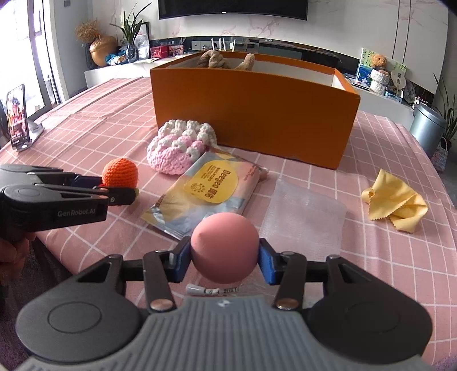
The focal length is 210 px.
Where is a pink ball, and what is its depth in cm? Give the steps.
Location: (225, 248)
Edges: (225, 212), (225, 284)
Size in pixels = 284 − 212 = 72 px
Physical size ≈ 4.4 cm
Distance = focal length × physical size / size in pixels = 210 × 4.4 / 72 = 12.8 cm
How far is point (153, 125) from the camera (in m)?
0.366
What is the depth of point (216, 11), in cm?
118.2
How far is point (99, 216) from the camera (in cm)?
13.7
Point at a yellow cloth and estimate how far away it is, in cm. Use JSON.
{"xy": [396, 204], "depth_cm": 20.9}
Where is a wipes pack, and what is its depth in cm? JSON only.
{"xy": [211, 188], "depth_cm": 22.3}
